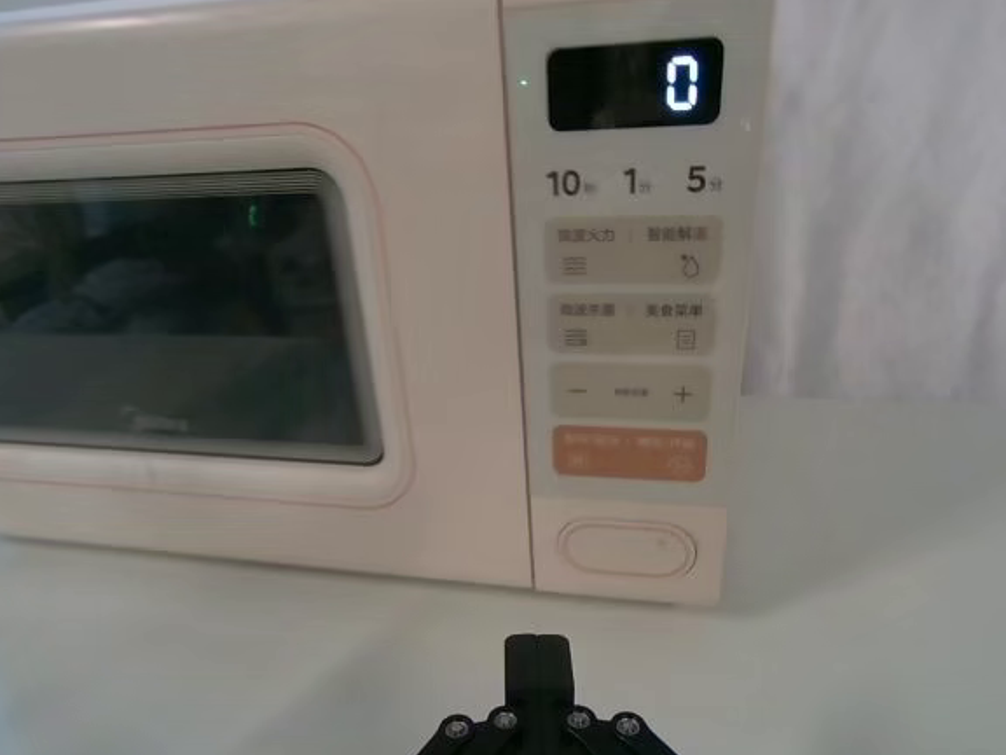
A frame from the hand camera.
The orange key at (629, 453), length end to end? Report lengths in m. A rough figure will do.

0.06

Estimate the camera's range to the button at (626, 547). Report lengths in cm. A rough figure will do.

29

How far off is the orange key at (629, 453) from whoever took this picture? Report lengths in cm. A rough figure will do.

27

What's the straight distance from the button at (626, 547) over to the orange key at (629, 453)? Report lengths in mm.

46

